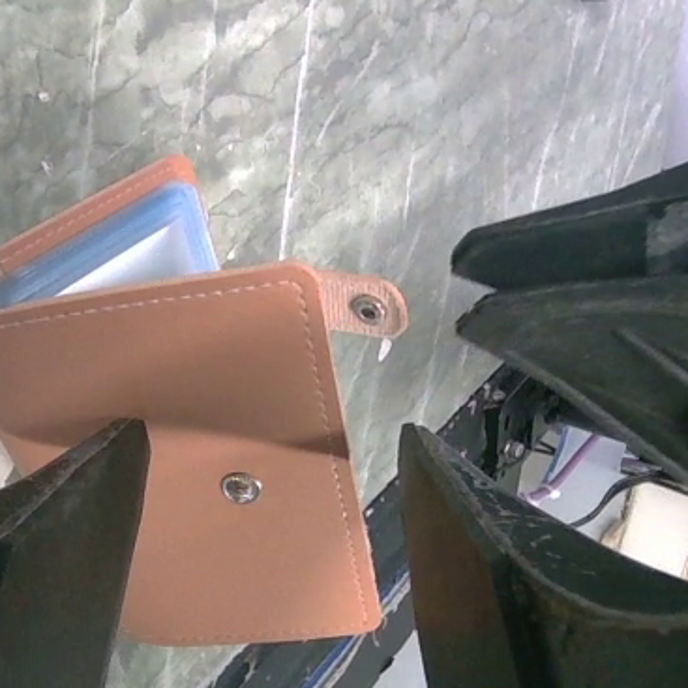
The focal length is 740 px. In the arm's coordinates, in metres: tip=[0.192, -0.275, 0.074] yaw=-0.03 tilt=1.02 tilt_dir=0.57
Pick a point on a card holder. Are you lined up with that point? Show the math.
Card holder: pixel (254, 540)
Going straight down, the gripper lands at: (306, 442)
Error right in the picture ≈ 0.000 m
Error up in the picture ≈ -0.030 m
Picture right, in the arm's axes = (cos(yaw), sin(yaw)) = (cos(-0.03), sin(-0.03)) = (1.000, -0.030)
Picture up, in the arm's axes = (-sin(yaw), cos(yaw)) = (0.030, 1.000)
Move = error right × picture right + error up × picture up = 0.000 × (1.000, -0.030) + (-0.030) × (0.030, 1.000) = (-0.001, -0.030) m
Target = tip + move = (0.192, -0.275) + (-0.001, -0.030) = (0.191, -0.305) m
Length of the move = √((-0.001)² + (-0.030)²) = 0.030 m
Lined up (within 0.02 m)? 0.030 ≥ 0.02, so no
